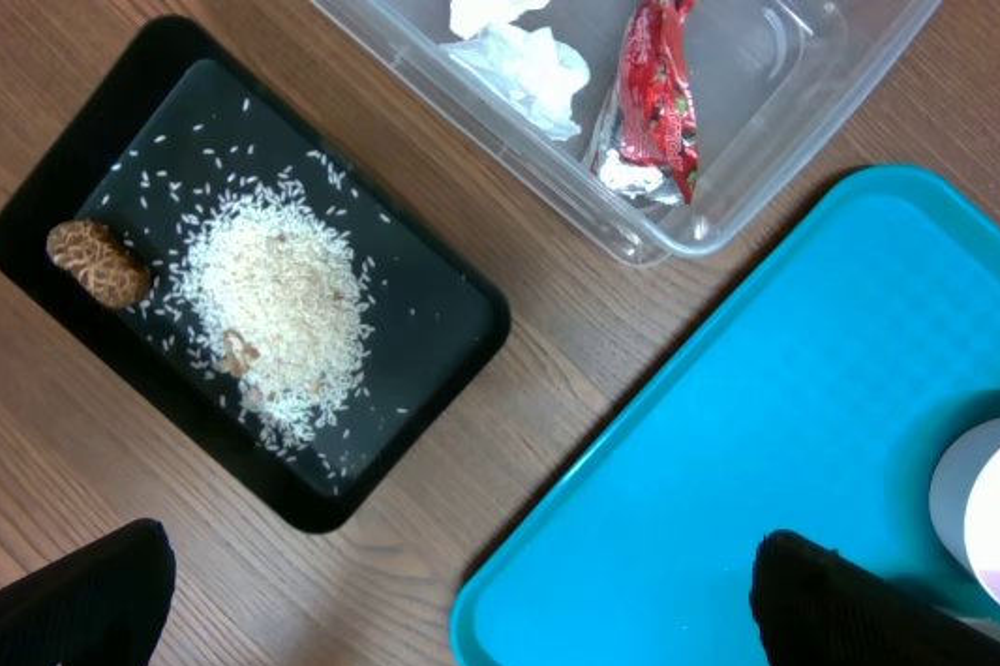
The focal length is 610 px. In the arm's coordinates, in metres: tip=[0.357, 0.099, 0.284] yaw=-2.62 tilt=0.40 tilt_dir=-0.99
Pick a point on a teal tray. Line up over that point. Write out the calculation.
Teal tray: pixel (882, 340)
Spot straight below the gripper: (475, 367)
Offset right in the picture ≈ 0.250 m
Offset up in the picture ≈ 0.020 m
Picture right, in the arm's axes = (cos(yaw), sin(yaw)) = (cos(-2.62), sin(-2.62)) = (-0.867, -0.498)
Picture up, in the arm's axes = (-sin(yaw), cos(yaw)) = (0.498, -0.867)
Move = offset right × picture right + offset up × picture up = 0.250 × (-0.867, -0.498) + 0.020 × (0.498, -0.867) = (-0.207, -0.142) m
Target = tip + move = (0.357, 0.099) + (-0.207, -0.142) = (0.150, -0.043) m
Length of the move = √((-0.207)² + (-0.142)²) = 0.251 m
Lined up already (within 0.02 m)? 0.251 ≥ 0.02, so no
